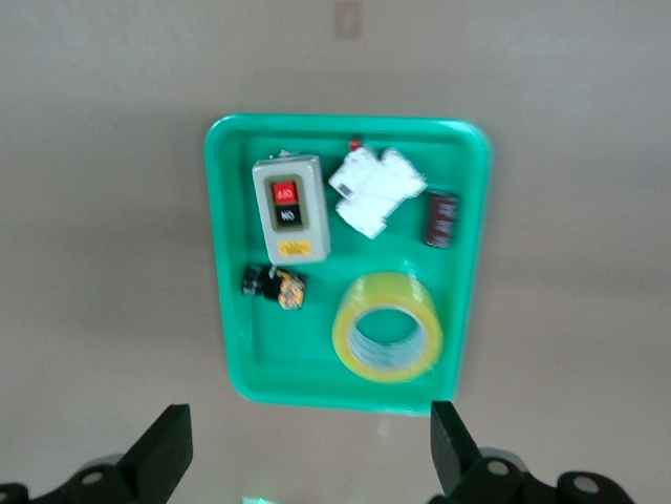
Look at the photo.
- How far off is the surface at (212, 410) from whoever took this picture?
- ~21.5 inches
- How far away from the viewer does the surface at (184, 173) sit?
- ~16.5 inches
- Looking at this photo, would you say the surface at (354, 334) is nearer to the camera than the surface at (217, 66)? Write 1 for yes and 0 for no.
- 0
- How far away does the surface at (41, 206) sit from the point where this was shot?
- ~17.8 inches
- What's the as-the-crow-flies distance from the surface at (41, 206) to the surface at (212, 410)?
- ~12.7 inches
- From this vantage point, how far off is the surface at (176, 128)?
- ~15.9 inches
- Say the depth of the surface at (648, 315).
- ~16.9 inches
